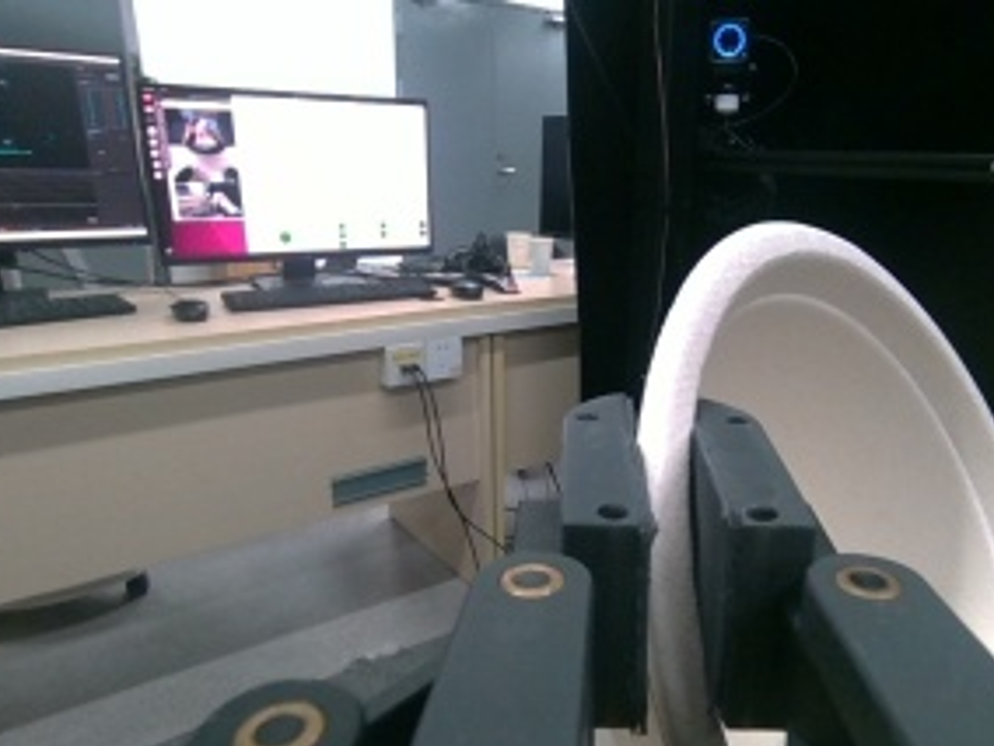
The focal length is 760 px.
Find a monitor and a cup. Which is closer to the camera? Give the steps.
Monitor: at (285, 169), depth ≈ 167.1 cm
Cup: at (537, 250), depth ≈ 206.1 cm
Compare the depths: 167.1 < 206.1
Closer to the camera: monitor
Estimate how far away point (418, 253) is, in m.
1.925
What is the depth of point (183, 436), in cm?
134.9
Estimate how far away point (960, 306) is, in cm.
114.5
